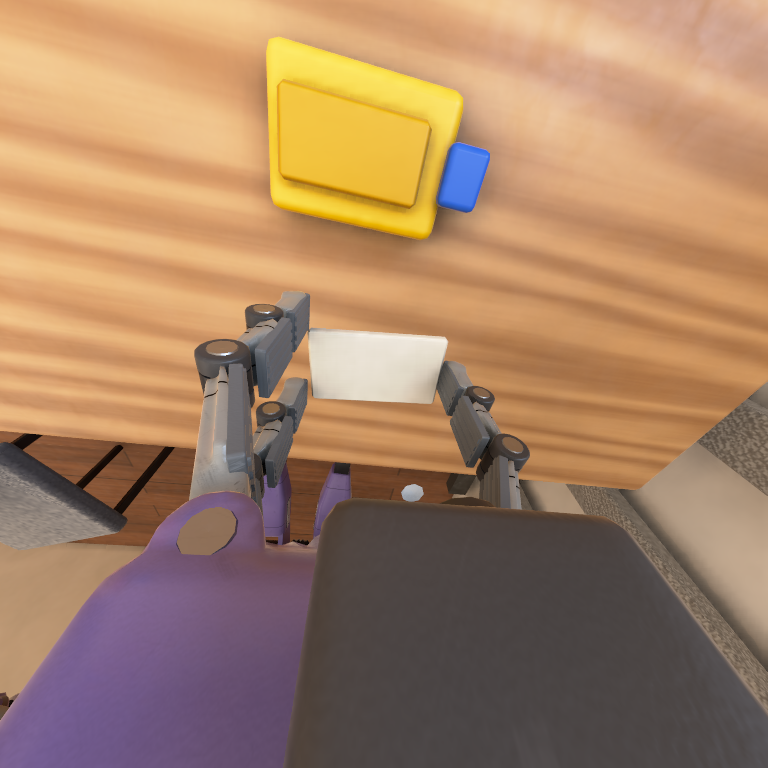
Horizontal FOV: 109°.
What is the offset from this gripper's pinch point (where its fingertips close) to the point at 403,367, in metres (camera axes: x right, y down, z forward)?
(0.016, -0.007, 0.009)

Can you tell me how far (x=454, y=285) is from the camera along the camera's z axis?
27.6 cm

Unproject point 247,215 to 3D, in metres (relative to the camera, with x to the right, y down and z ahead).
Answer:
(-0.119, -0.147, 0.237)

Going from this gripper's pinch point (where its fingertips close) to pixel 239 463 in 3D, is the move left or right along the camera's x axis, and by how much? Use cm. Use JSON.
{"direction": "left", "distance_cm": 2.5}

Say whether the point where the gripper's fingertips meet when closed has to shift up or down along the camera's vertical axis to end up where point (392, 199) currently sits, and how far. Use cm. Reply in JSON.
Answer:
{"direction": "up", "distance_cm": 13.3}

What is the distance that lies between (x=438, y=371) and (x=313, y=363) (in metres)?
0.075

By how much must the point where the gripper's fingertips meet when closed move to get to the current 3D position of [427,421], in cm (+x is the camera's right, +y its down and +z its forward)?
(6.6, 5.6, 22.8)

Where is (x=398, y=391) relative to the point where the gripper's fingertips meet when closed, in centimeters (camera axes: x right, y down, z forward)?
(1.4, 0.8, 1.9)

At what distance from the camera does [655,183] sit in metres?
0.231

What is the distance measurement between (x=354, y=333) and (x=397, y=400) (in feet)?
0.174

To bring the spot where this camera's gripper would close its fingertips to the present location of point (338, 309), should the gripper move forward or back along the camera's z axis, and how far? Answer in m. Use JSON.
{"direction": "forward", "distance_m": 0.133}

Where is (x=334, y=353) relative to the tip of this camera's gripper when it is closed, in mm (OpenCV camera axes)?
(-24, -15, 2)

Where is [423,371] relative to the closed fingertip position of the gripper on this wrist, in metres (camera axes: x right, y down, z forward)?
(0.028, -0.005, 0.011)

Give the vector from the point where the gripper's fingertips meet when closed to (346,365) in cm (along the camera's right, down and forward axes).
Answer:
(-1.8, -0.8, 0.7)

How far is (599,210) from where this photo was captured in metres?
0.241

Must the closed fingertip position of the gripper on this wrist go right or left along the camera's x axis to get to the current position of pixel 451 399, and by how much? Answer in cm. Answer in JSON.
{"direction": "right", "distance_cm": 4.1}

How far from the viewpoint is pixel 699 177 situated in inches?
9.03

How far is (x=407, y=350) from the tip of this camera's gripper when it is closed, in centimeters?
2.5

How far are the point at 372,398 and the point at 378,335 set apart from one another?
0.044 metres

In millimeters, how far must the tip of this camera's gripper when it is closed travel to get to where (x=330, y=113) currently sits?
172
